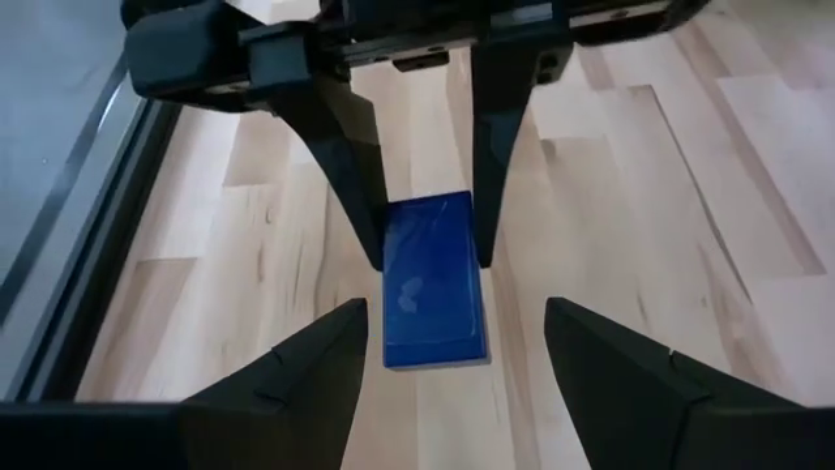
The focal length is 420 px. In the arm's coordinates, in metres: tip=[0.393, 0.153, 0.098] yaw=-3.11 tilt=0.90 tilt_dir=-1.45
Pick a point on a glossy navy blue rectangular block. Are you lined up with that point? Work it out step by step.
Glossy navy blue rectangular block: pixel (433, 317)
Going straight down, the gripper lands at: (463, 346)
Offset right in the picture ≈ -0.009 m
Offset up in the picture ≈ 0.010 m
Picture right, in the arm's axes = (cos(yaw), sin(yaw)) = (cos(-3.11), sin(-3.11)) = (-1.000, -0.032)
Picture up, in the arm's axes = (-sin(yaw), cos(yaw)) = (0.032, -1.000)
Move = offset right * picture right + offset up * picture up = -0.009 * (-1.000, -0.032) + 0.010 * (0.032, -1.000) = (0.009, -0.010) m
New position = tip + move = (0.393, 0.153) + (0.009, -0.010) = (0.402, 0.143) m
Length of the move = sqrt(0.009^2 + (-0.010)^2) = 0.013 m
Lined up (within 0.02 m)? 0.013 < 0.02, so yes
